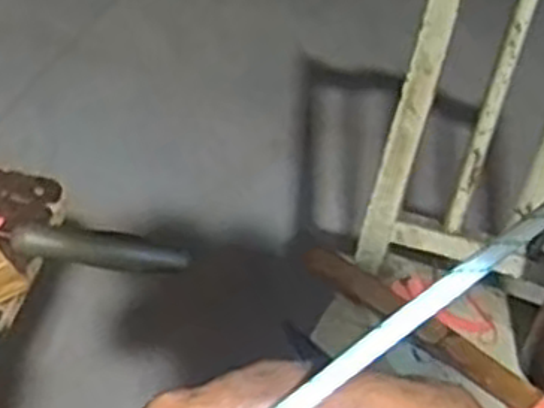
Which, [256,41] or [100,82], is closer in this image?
[100,82]

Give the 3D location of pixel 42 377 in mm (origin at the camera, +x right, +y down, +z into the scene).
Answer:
(-301, 228, 1230)

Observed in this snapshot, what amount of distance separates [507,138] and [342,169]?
763 mm

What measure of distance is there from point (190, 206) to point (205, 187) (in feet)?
0.173

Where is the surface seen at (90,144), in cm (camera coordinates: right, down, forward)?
(-30.8, -10.1, 158.0)

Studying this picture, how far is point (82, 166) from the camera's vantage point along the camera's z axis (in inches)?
60.91

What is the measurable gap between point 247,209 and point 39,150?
1.169ft

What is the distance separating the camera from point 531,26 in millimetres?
818

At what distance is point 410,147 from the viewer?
2.830 ft

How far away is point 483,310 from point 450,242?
69 mm

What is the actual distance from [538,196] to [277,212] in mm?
684

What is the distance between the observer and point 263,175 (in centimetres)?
158.5

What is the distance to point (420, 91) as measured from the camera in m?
0.851

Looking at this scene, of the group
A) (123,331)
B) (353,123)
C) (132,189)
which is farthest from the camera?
(353,123)

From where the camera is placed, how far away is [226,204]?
1.543m

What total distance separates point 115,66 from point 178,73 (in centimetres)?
20.1

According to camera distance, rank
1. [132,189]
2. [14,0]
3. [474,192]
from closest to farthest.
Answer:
[474,192] → [132,189] → [14,0]

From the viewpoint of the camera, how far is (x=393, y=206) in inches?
35.30

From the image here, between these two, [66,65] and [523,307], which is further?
[66,65]

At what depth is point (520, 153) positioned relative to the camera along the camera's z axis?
0.863 m

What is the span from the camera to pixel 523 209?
875 mm

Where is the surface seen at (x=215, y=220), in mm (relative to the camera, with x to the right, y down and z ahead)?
(-91, 26, 1522)

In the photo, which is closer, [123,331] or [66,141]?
[123,331]
